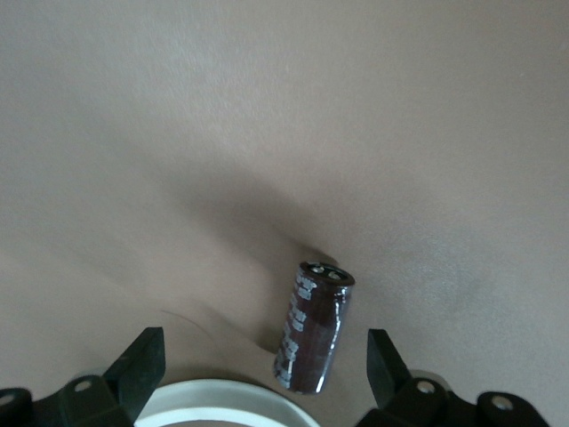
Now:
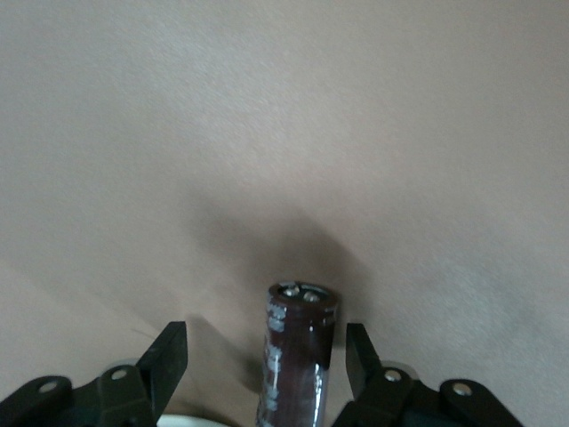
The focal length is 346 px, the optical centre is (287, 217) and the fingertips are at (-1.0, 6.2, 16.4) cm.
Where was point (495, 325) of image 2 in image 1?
[461, 284]
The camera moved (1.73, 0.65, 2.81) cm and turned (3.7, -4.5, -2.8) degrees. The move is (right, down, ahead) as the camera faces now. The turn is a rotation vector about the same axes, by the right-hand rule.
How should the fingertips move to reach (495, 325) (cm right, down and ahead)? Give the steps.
Match in image 1: (461, 284)
Lens distortion: small
Corrected for the turn = (461, 284) rotated by (-3.7, 4.5, 2.8) degrees = (495, 321)
Disparity in y = 321 − 325 = -4 px, too small to triangulate
Depth ≈ 15.3 cm
Right of the camera = (x − centre x) × depth / focal length = (495 − 287) × 15.3 / 346 = 9.2 cm
Down from the camera = (y − centre y) × depth / focal length = (325 − 217) × 15.3 / 346 = 4.8 cm
Offset = (right, down, depth) − fingertips = (9.2, 4.8, 15.3) − (-1.0, 6.2, 16.4) = (10.2, -1.4, -1.1) cm
Between the fingers? no
